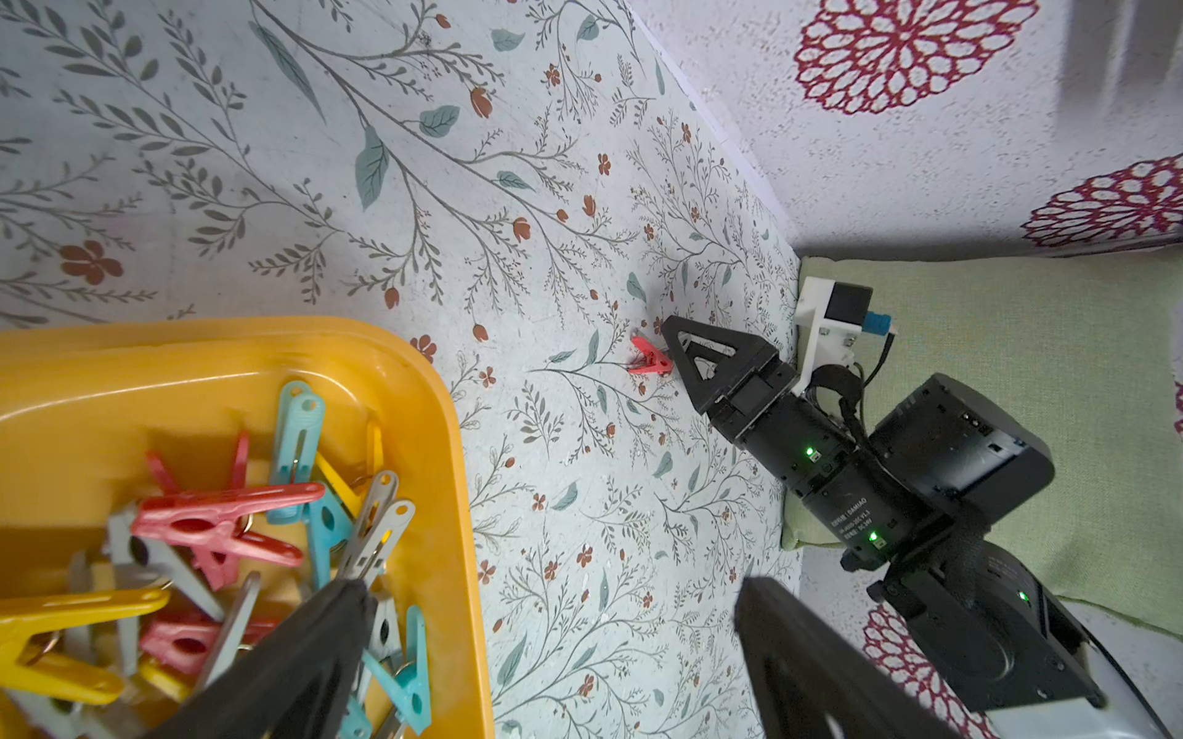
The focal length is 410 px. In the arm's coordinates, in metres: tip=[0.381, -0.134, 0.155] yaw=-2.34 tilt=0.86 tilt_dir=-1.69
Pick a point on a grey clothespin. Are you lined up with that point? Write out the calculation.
Grey clothespin: at (384, 519)
Spot straight below the gripper: (359, 481)
Error right in the picture: about 0.002 m
Error up in the picture: about -0.011 m
Picture right, in the arm's axes = (cos(yaw), sin(yaw)) = (cos(-2.34), sin(-2.34)) = (-0.696, -0.718)
Picture up, in the arm's axes = (-sin(yaw), cos(yaw)) = (0.718, -0.696)
Move = error right * picture right + error up * picture up = 0.002 * (-0.696, -0.718) + (-0.011) * (0.718, -0.696) = (-0.009, 0.006) m
Goal = tip + move = (0.381, -0.134) + (-0.009, 0.006) = (0.372, -0.128) m
Length of the move = sqrt((-0.009)^2 + 0.006^2) = 0.011 m
Lined up (within 0.02 m)? 0.011 < 0.02, so yes
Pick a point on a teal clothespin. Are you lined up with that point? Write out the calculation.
Teal clothespin: at (408, 688)
Spot straight below the gripper: (359, 481)
Error right in the picture: about 0.018 m
Error up in the picture: about -0.094 m
Picture right, in the arm's axes = (cos(yaw), sin(yaw)) = (cos(-2.34), sin(-2.34)) = (-0.696, -0.718)
Picture up, in the arm's axes = (-sin(yaw), cos(yaw)) = (0.718, -0.696)
Move = error right * picture right + error up * picture up = 0.018 * (-0.696, -0.718) + (-0.094) * (0.718, -0.696) = (-0.080, 0.052) m
Goal = tip + move = (0.381, -0.134) + (-0.080, 0.052) = (0.301, -0.082) m
Length of the move = sqrt((-0.080)^2 + 0.052^2) = 0.095 m
Lined up (within 0.02 m)? 0.095 >= 0.02, so no
